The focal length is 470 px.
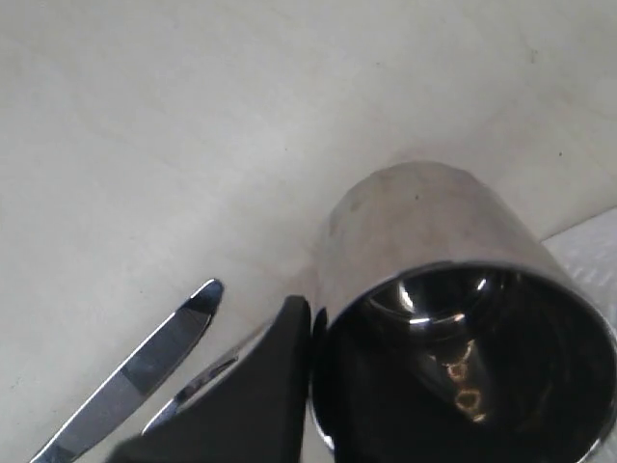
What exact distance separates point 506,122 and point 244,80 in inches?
4.24

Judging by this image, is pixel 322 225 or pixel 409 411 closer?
pixel 409 411

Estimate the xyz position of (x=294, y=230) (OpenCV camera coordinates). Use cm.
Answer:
(-0.5, 0.7, 19.2)

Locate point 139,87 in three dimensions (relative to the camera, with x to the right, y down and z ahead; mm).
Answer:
(-67, -50, 189)

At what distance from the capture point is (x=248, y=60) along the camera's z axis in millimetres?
191

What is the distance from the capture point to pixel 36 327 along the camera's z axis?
18.8 cm

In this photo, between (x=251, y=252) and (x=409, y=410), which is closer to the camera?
(x=409, y=410)

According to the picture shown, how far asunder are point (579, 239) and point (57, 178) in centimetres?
21.0

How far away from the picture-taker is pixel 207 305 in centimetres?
19.0

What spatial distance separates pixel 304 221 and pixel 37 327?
0.112 meters

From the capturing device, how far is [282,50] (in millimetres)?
191

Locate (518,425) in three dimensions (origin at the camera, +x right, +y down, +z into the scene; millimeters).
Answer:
(56, 57, 129)

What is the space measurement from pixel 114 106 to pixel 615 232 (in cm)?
20.8

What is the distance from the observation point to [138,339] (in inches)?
7.46

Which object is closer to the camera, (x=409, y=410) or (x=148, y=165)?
(x=409, y=410)

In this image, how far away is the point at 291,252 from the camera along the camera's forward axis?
0.630 feet

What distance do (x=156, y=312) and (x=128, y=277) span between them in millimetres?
18

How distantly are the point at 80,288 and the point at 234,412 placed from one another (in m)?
0.146

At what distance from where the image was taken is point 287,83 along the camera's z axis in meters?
0.192

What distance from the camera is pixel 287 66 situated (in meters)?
0.192

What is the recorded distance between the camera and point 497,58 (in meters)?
0.195
